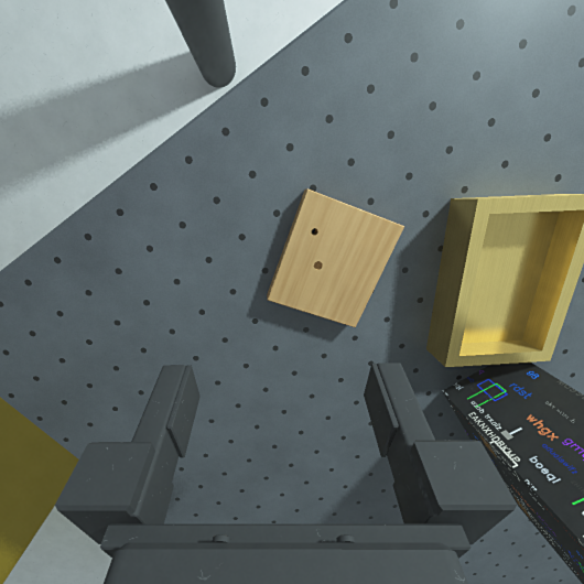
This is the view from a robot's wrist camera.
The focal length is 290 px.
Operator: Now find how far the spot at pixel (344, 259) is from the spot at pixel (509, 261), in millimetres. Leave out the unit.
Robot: 116
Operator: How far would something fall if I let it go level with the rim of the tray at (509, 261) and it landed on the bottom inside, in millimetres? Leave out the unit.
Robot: 17
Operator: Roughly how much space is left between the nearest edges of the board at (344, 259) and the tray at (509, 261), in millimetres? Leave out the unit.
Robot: 34
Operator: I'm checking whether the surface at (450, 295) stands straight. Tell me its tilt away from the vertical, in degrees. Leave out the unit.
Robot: 0
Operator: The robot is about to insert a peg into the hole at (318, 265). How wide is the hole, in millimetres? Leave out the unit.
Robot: 6
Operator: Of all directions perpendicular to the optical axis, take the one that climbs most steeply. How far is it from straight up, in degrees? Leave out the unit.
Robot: 71
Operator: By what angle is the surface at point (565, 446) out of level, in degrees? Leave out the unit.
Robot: 90
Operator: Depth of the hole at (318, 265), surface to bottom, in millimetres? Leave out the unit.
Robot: 3
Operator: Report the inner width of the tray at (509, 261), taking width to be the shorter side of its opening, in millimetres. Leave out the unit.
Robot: 60
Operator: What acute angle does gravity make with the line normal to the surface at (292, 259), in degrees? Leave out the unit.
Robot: 0
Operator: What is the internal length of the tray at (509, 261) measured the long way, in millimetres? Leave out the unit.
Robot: 96
